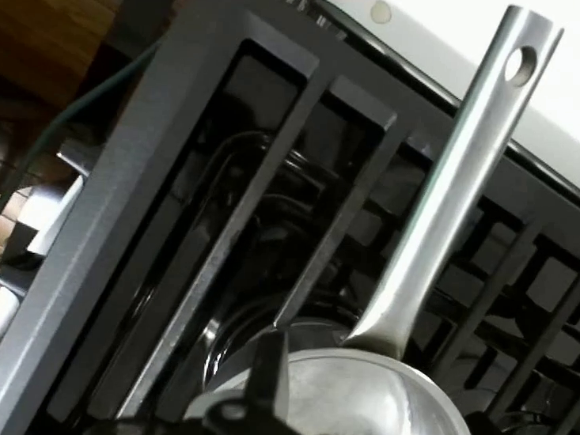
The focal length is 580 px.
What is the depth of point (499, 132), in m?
0.24
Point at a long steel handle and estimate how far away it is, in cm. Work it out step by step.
Location: (527, 34)
Edges: (430, 174), (478, 197)
Span in the image = √((478 - 430)² + (197 - 174)²) = 53 px
True span ≈ 2.2 cm
Distance = focal length · true span / span in the image = 580 · 2.2 / 53 = 24.1 cm
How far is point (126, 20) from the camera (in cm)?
115.3
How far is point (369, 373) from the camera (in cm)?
26.9
